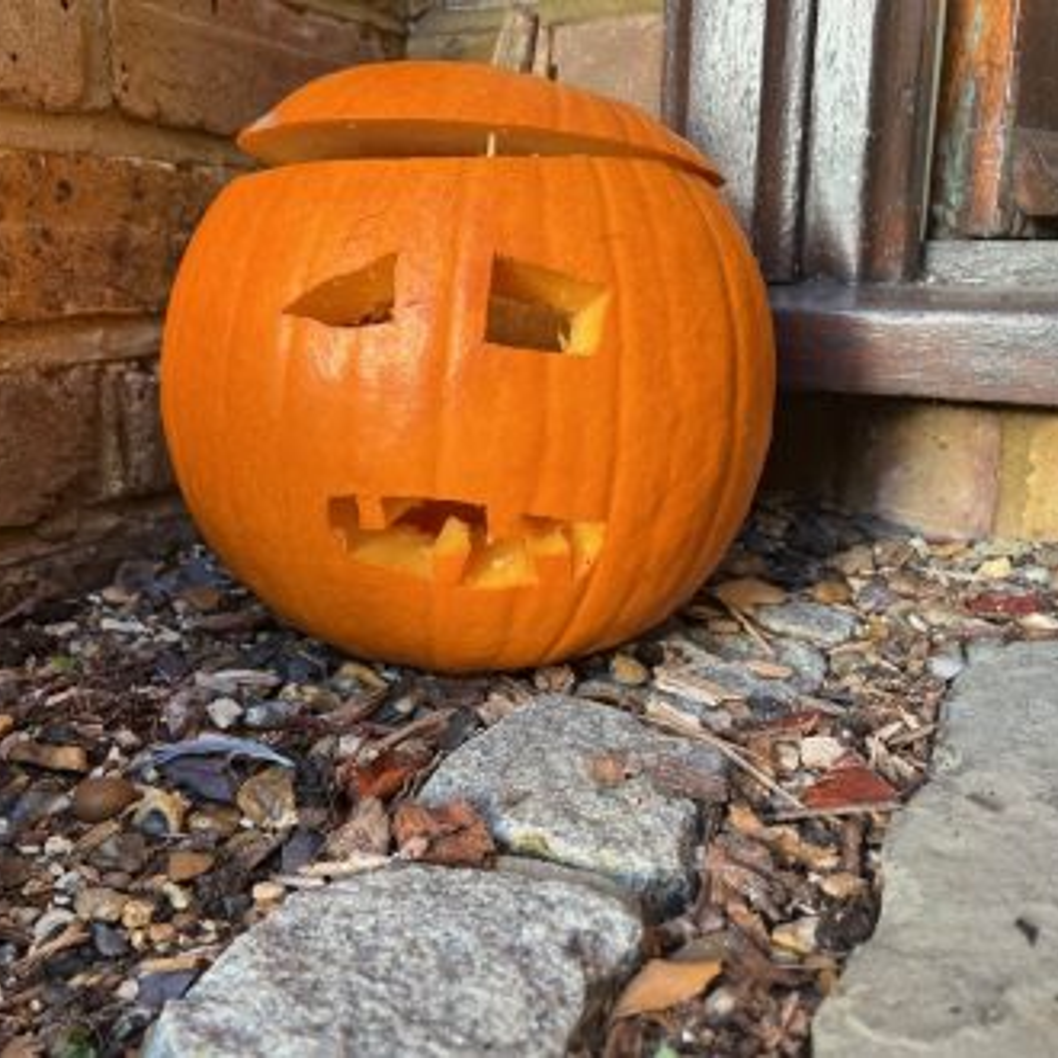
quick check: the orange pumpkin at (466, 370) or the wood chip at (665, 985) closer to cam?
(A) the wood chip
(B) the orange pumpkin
A
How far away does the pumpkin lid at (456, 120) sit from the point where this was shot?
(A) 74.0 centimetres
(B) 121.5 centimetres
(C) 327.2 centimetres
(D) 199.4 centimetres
A
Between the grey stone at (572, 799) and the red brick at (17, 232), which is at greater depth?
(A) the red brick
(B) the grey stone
A
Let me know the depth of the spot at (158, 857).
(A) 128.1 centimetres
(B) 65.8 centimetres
B
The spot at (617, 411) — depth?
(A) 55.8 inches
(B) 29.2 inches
B
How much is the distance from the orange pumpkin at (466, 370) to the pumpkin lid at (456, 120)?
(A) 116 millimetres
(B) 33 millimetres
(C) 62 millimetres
A
